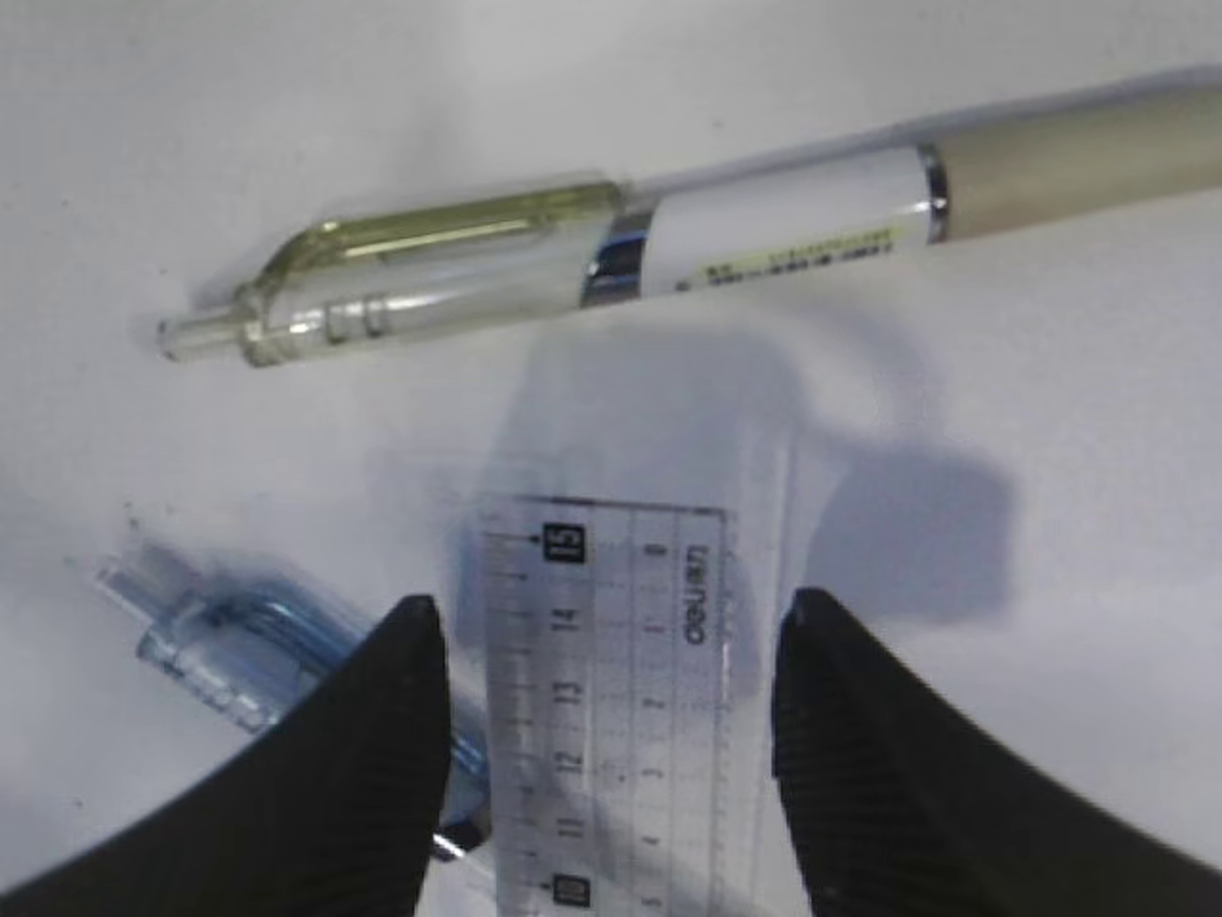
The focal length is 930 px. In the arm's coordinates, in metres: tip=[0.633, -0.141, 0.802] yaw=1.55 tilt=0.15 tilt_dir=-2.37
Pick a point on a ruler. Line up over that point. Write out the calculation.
Ruler: at (604, 593)
Where the gripper would land: (604, 618)
Error right in the picture ≈ 0.001 m
Error up in the picture ≈ 0.009 m
Picture right, in the arm's axes = (cos(yaw), sin(yaw)) = (cos(1.55), sin(1.55)) = (0.021, 1.000)
Picture up, in the arm's axes = (-sin(yaw), cos(yaw)) = (-1.000, 0.021)
Move = error right × picture right + error up × picture up = 0.001 × (0.021, 1.000) + 0.009 × (-1.000, 0.021) = (-0.009, 0.001) m
Target = tip + move = (0.633, -0.141) + (-0.009, 0.001) = (0.624, -0.140) m
Distance to move = √((-0.009)² + 0.001²) = 0.009 m
Already lined up (within 0.02 m)? 0.009 < 0.02, so yes
